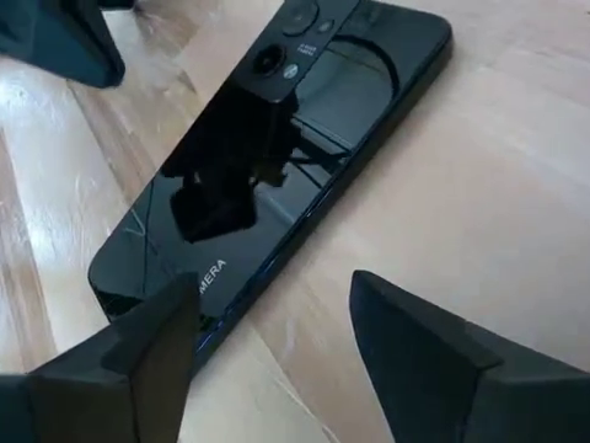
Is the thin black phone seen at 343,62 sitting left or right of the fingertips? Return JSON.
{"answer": "right"}
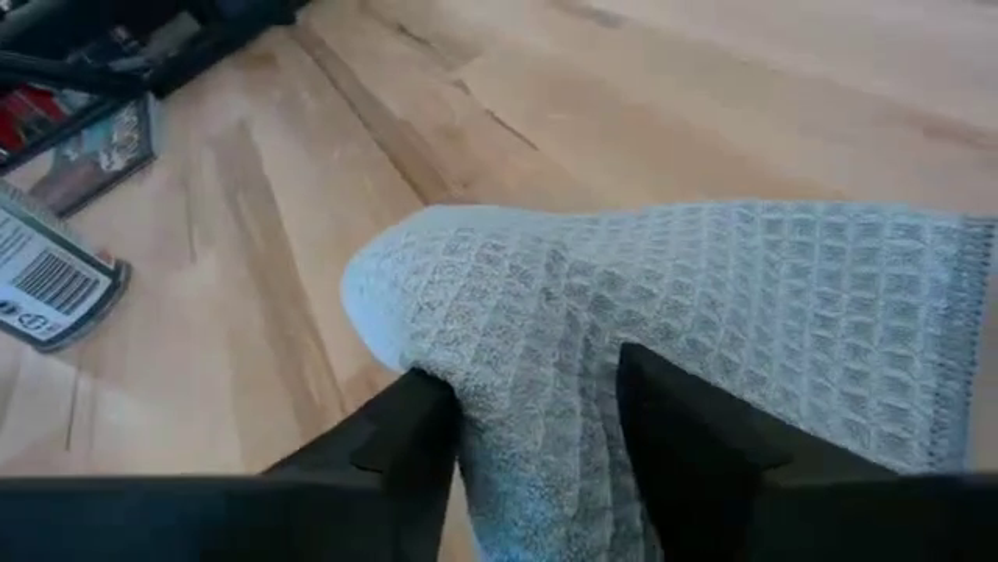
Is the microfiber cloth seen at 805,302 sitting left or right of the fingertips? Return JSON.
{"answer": "right"}
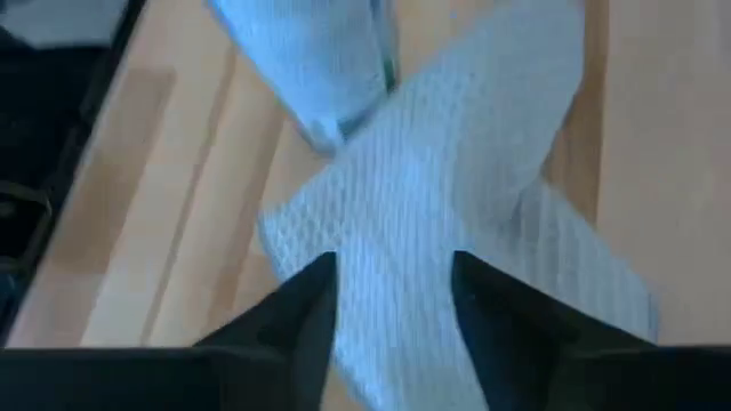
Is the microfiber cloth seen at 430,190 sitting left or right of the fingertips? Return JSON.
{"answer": "right"}
